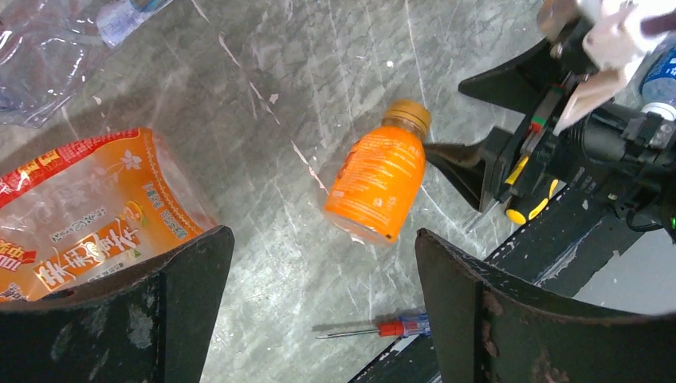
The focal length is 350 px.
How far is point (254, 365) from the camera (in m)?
0.302
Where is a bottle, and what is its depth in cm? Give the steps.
Pixel: (381, 173)
Opposite edges: (348, 154), (420, 186)
Size in the image = √((420 - 348)² + (186 - 154)²) = 79 px
Actual size ≈ 6.2 cm
Distance from the camera = focal length × actual size / size in the image = 350 × 6.2 / 79 = 27.5 cm
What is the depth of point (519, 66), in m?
0.255
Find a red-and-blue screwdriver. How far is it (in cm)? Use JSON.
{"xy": [409, 326], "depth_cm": 32.7}
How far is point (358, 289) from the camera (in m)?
0.325
